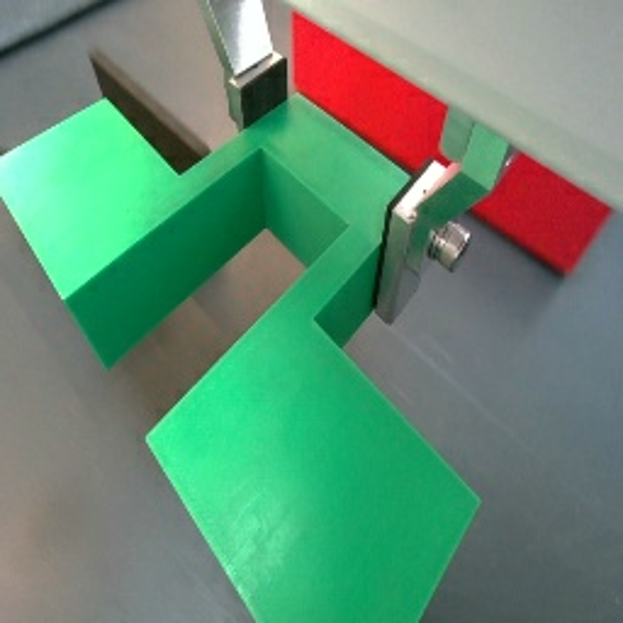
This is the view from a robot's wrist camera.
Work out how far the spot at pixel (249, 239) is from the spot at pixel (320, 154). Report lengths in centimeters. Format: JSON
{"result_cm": 4.2}
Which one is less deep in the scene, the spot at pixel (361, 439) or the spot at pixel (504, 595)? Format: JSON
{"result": "spot at pixel (361, 439)"}
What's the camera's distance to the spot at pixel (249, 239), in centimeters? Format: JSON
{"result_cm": 16.3}
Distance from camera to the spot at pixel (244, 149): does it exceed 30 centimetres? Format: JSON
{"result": false}
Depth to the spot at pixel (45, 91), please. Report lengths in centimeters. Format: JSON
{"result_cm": 31.7}
